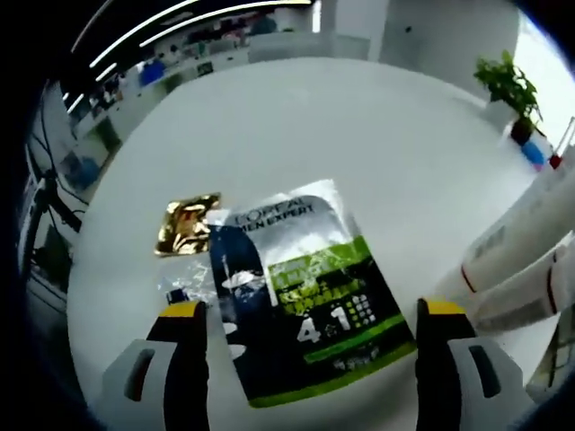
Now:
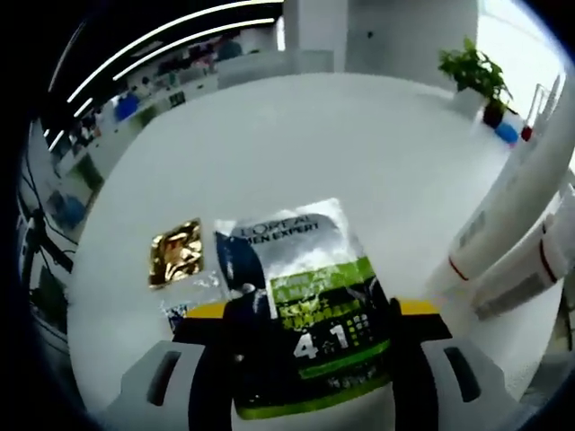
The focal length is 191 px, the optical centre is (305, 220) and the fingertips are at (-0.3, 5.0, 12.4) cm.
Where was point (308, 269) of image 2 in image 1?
[305, 253]
